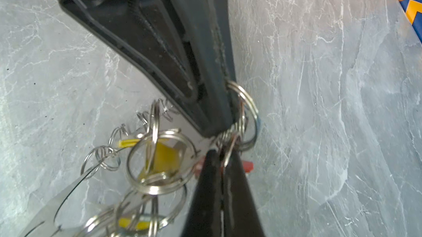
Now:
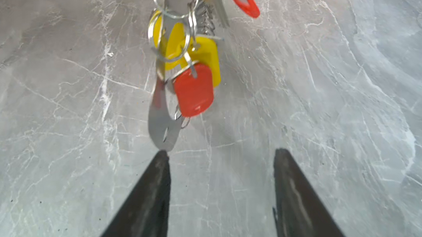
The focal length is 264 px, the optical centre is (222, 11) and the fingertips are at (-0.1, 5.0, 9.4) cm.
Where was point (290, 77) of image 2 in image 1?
[283, 80]
